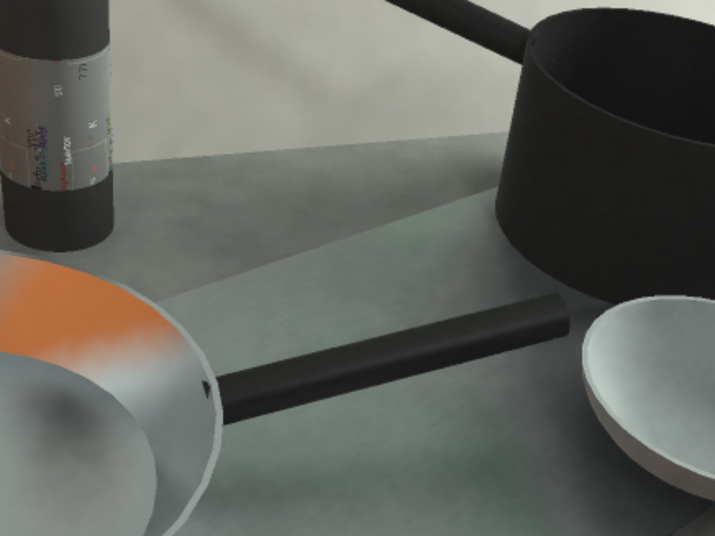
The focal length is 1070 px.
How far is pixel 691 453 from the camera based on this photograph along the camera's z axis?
0.53 metres

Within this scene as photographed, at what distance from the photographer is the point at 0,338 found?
535 mm

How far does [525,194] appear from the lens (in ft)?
2.17

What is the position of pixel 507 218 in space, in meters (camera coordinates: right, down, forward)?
(0.096, -0.032, 0.687)

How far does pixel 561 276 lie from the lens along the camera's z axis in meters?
0.65

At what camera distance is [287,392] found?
0.47m

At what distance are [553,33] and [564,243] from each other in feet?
0.51

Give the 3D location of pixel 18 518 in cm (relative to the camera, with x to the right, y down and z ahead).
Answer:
(-14.0, 10.4, 44.9)

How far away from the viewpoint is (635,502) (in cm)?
50.3

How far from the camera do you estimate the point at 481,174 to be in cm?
76.2

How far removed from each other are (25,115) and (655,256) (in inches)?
13.92

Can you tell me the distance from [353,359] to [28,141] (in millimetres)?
224

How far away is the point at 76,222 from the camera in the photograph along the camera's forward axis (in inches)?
24.16

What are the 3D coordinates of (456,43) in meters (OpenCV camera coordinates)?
(0.102, -0.229, 1.112)

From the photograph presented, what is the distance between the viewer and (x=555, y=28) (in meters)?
0.71
